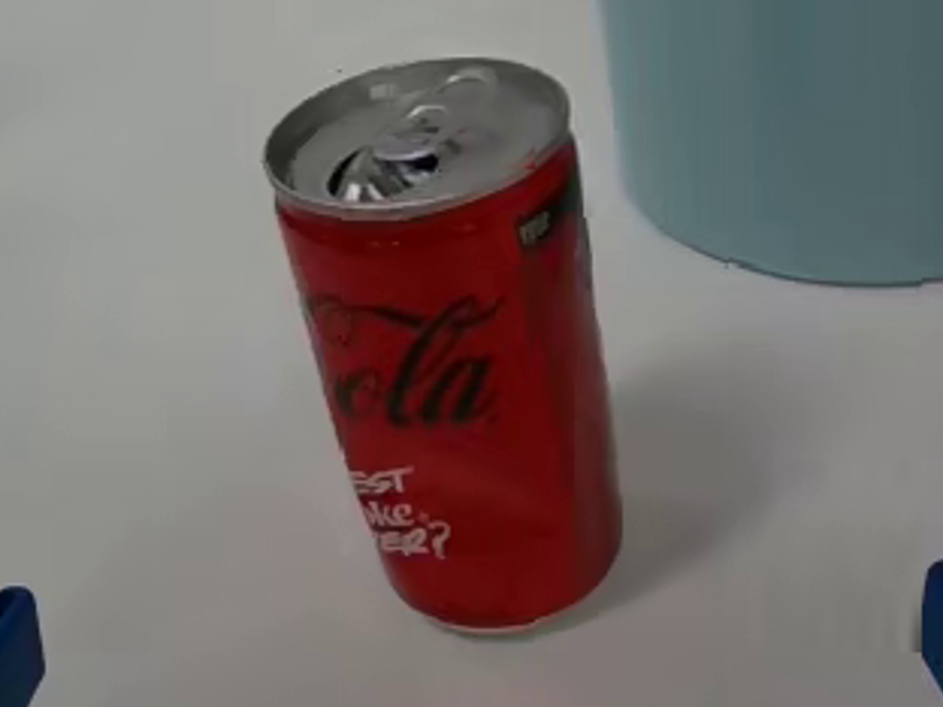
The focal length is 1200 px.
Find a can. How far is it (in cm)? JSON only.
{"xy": [451, 348], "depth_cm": 19.4}
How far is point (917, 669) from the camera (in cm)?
21.5
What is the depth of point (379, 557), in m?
0.238
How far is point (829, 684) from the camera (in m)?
0.216
